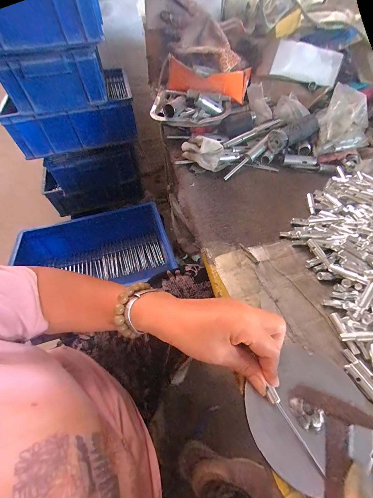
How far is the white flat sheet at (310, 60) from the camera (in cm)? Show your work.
Edge pixels: (275, 55), (339, 72)
Actual size ≈ 15.7 cm
Apparent size = √((339 − 275)² + (72 − 55)²) = 66 px
Focal length ≈ 220 px
Distance from the camera = focal length × actual size / apparent size = 220 × 15.7 / 66 = 52.3 cm
